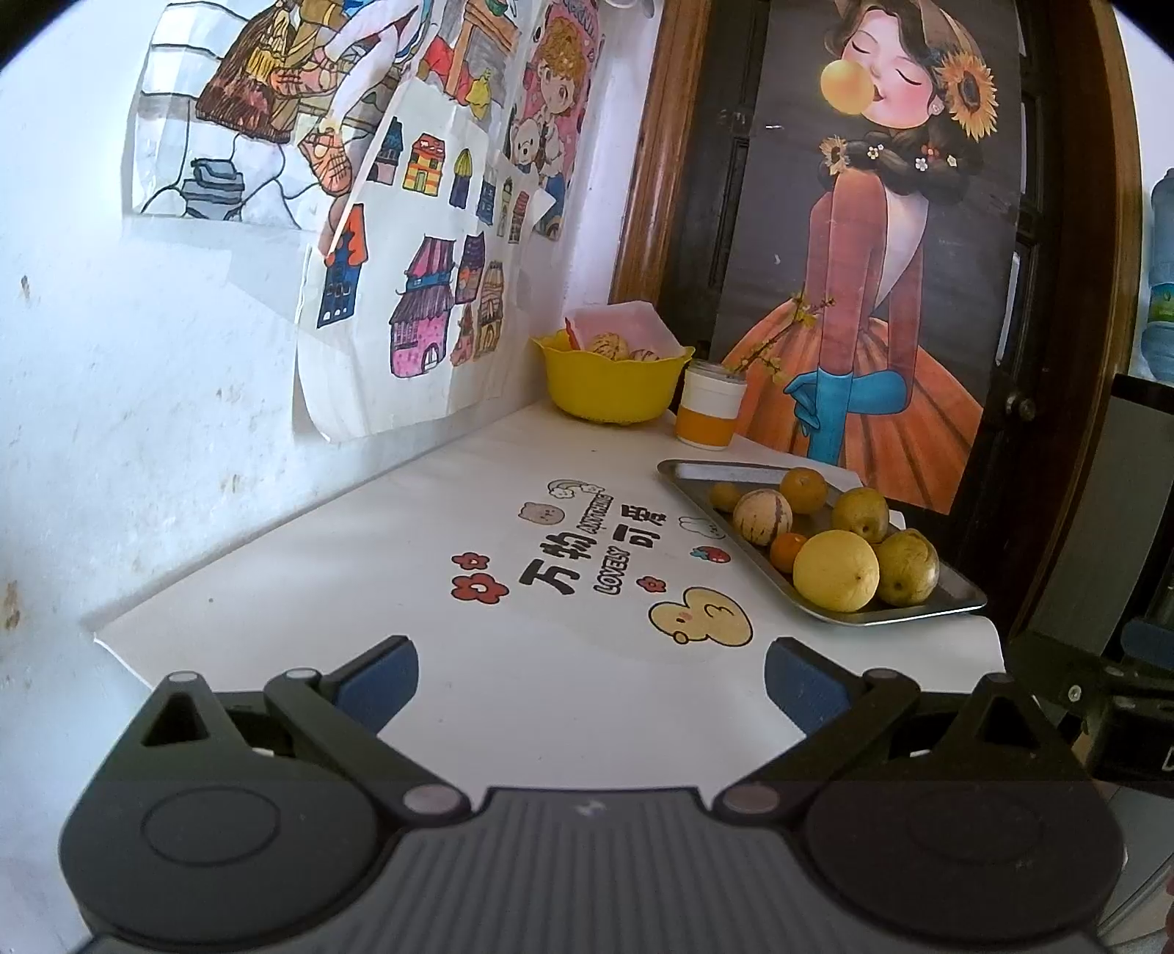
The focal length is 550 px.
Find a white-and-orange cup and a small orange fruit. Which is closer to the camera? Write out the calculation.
White-and-orange cup: pixel (711, 402), depth ≈ 66.5 cm
Small orange fruit: pixel (805, 488), depth ≈ 48.6 cm
Comparison: 48.6 < 66.5
Closer to the camera: small orange fruit
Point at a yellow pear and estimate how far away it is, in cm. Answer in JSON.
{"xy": [862, 511], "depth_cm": 41.2}
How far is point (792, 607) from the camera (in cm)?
32.8
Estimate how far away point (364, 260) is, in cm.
30.5
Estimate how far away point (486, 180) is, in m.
0.41
